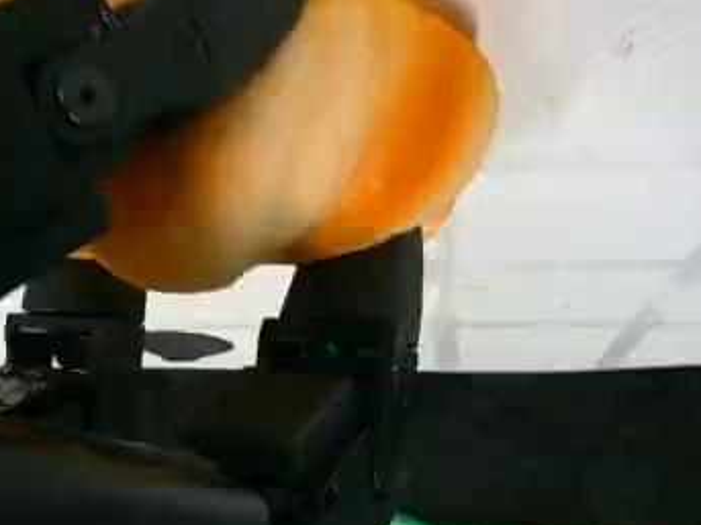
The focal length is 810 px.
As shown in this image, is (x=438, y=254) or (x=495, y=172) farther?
(x=438, y=254)

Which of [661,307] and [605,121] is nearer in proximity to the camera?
[605,121]

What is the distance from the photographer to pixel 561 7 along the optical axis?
6.21 inches

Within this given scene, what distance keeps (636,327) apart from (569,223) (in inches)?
5.47

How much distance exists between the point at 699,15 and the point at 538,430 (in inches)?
25.84

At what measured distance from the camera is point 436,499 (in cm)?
77.4

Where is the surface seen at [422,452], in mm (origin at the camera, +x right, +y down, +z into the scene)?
(69, 186, 785)

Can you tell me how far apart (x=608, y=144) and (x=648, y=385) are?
61.0 cm

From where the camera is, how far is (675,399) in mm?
758

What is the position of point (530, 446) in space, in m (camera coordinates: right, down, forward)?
(0.169, 0.175, 0.770)

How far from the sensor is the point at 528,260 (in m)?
0.299

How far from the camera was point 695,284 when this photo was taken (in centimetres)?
31.8

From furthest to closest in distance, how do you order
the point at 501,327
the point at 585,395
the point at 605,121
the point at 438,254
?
the point at 585,395, the point at 501,327, the point at 438,254, the point at 605,121

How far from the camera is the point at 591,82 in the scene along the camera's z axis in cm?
18.3

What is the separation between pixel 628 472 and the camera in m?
0.750

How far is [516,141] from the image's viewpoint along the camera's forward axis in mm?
210

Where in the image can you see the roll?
(305, 129)

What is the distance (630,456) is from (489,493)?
13.2 centimetres
